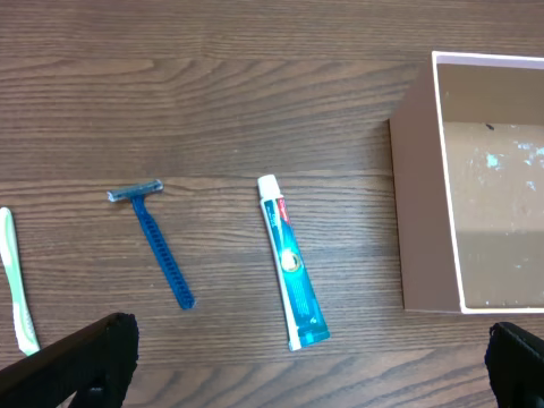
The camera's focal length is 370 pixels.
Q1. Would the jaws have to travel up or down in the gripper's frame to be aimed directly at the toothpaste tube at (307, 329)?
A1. down

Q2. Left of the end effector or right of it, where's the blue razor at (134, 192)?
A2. left

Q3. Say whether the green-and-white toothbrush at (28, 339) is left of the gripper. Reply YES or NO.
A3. YES

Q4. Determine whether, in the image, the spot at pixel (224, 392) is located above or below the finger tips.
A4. below

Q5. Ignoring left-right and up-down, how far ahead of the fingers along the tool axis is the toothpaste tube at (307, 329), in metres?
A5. about 0.151m

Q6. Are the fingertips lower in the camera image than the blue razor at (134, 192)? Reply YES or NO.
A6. YES

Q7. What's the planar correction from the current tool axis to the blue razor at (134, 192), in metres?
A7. left by 0.145m, down by 0.052m

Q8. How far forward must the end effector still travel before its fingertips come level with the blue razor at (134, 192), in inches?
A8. about 8.1in

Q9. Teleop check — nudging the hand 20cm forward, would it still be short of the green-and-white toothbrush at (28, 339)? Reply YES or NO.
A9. NO

